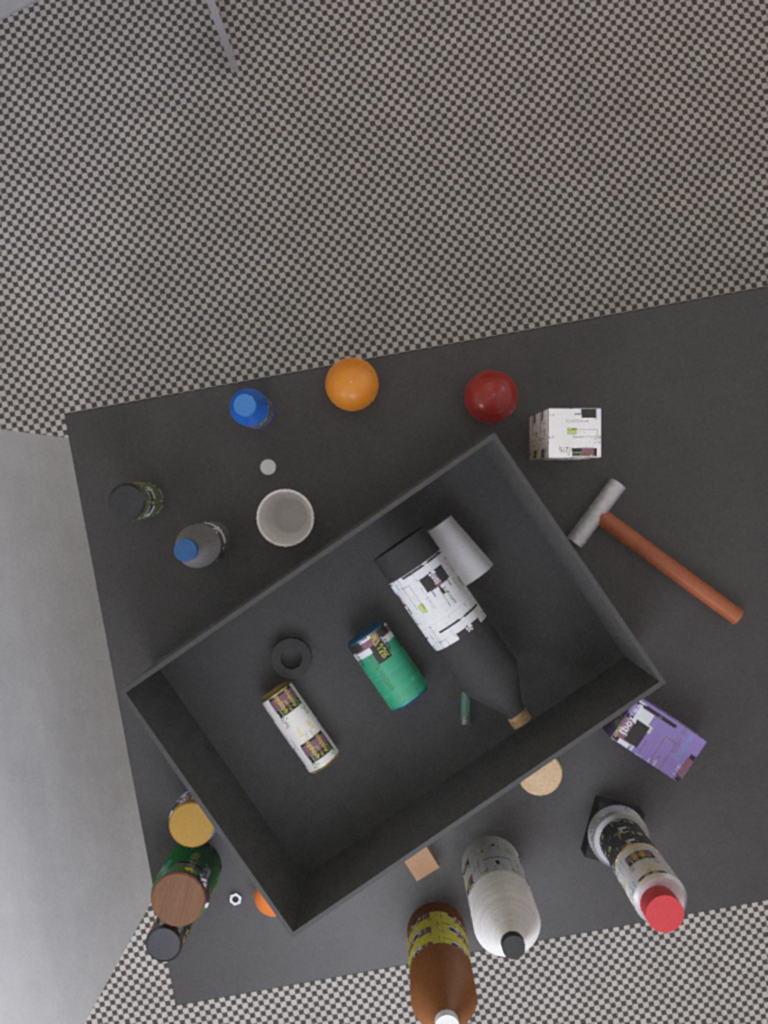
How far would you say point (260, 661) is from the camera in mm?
1742

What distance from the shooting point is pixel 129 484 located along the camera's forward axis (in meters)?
1.606

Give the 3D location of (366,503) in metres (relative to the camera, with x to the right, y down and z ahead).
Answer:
(-0.026, -0.013, 1.738)

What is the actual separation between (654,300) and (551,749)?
1199 mm

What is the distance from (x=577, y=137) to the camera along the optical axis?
2.406 m

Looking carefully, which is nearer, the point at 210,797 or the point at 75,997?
the point at 210,797

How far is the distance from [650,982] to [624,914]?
82.6cm

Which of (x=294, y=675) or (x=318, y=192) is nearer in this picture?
(x=294, y=675)

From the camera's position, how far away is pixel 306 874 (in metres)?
1.751

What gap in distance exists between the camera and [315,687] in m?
1.743

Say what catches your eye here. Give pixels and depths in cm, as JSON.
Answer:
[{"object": "bottle", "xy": [202, 544], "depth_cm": 155.8}, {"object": "cylinder", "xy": [661, 909], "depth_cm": 139.9}]

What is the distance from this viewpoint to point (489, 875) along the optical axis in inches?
62.51

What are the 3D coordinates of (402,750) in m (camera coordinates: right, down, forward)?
(0.028, 0.360, 1.746)

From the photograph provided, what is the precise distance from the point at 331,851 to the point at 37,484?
82.6 centimetres

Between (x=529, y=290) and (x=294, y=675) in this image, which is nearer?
(x=294, y=675)

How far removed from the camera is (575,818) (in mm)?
1752

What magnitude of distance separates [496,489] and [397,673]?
0.312 meters

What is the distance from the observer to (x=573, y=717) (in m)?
1.623
